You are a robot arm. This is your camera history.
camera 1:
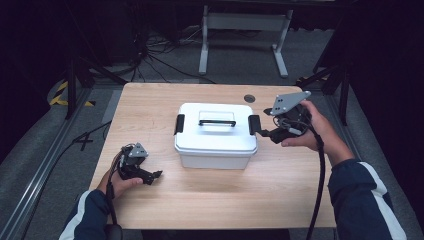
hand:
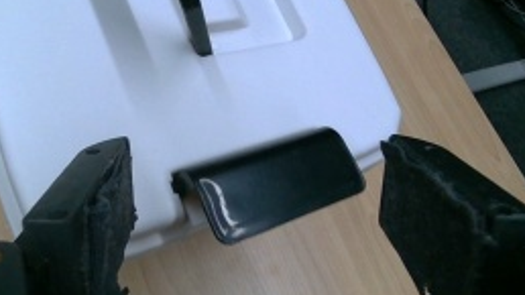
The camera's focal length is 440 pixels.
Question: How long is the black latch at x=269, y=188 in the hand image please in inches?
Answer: 2.6

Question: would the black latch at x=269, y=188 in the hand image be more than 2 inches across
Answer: No

